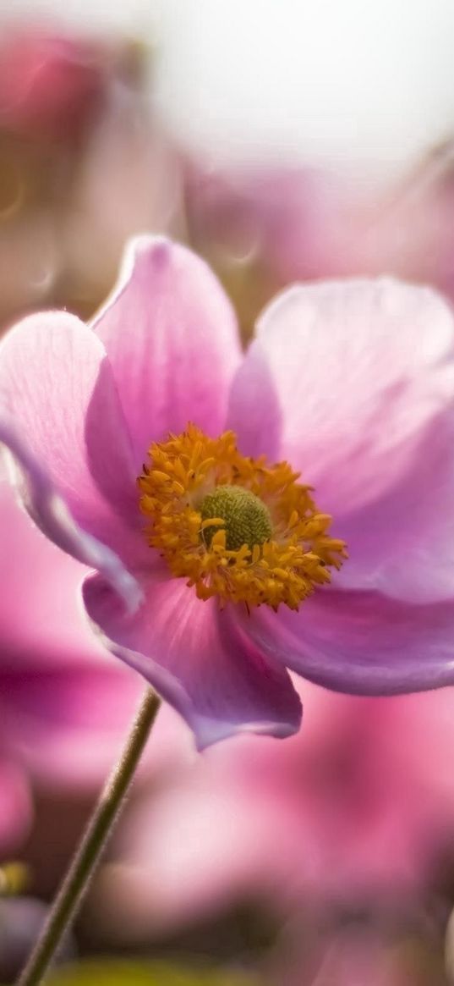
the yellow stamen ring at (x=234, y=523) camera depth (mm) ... 178
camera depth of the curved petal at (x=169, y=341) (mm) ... 179
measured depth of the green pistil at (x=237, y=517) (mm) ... 177
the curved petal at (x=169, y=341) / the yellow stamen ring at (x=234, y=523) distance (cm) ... 1.8
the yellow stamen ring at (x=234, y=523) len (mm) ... 20
